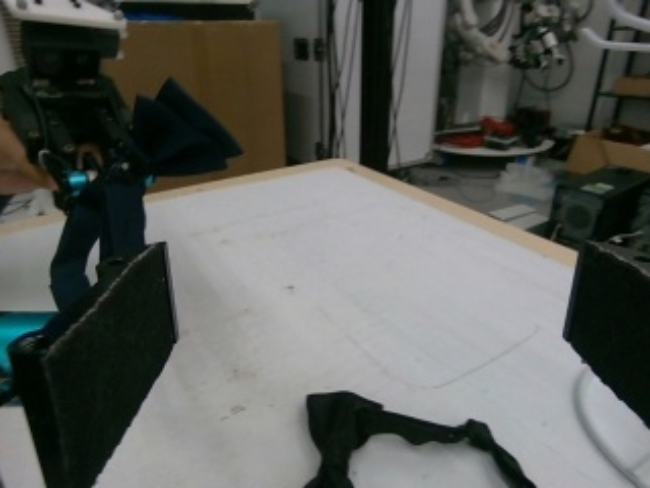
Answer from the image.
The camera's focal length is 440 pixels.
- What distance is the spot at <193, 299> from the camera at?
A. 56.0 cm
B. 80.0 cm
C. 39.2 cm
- C
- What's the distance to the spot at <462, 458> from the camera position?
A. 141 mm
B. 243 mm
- B
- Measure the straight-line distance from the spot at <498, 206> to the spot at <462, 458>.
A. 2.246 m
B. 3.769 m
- A
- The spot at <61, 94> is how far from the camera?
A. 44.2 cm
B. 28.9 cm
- B
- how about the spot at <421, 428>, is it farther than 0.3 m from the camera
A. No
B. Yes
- A
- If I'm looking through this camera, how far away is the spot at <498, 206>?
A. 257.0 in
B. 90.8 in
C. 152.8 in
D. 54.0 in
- B
